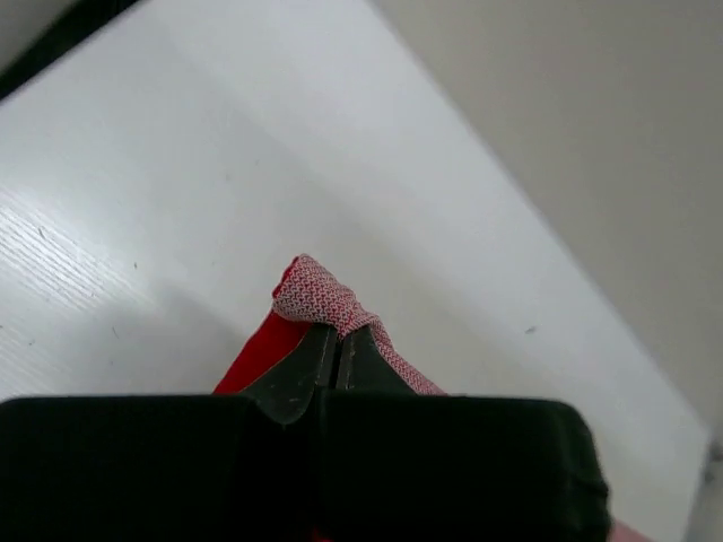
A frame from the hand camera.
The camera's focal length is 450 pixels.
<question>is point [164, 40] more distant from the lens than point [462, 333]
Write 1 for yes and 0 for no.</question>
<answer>0</answer>
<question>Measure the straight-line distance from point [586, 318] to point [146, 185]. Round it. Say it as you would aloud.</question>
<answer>fifty-eight centimetres</answer>
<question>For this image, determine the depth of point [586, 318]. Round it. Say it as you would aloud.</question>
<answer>sixty-three centimetres</answer>
